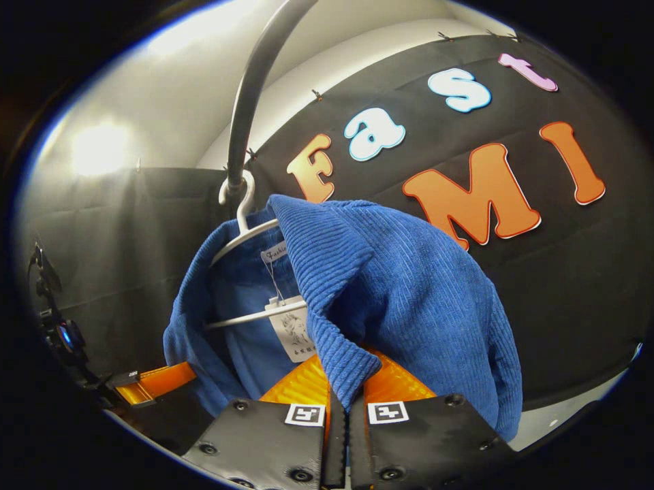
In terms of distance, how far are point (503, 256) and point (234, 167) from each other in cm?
71.6

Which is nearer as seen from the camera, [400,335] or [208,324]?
[400,335]

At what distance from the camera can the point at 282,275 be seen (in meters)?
0.24

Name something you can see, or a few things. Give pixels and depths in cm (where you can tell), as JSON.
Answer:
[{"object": "paper tag", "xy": [293, 334], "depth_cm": 22.4}, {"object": "jacket", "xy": [409, 286], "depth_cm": 14.4}, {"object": "hanger", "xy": [245, 235]}]

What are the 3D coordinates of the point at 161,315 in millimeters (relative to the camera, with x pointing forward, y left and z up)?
(660, 688, -316)

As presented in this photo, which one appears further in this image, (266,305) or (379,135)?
(379,135)

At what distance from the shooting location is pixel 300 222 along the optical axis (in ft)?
0.52

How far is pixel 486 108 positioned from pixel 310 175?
0.76 meters

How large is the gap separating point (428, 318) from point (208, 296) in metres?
0.24

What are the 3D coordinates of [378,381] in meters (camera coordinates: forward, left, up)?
(0.085, -0.024, -0.075)

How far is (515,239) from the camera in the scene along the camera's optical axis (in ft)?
1.57

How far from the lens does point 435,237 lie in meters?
0.17

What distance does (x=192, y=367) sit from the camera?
17.9 centimetres

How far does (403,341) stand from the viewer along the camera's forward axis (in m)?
0.13

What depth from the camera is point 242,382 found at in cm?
20.7

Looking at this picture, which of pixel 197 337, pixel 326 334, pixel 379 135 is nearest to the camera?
pixel 326 334

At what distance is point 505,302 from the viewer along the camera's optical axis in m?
0.52

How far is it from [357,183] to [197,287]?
2.212 feet
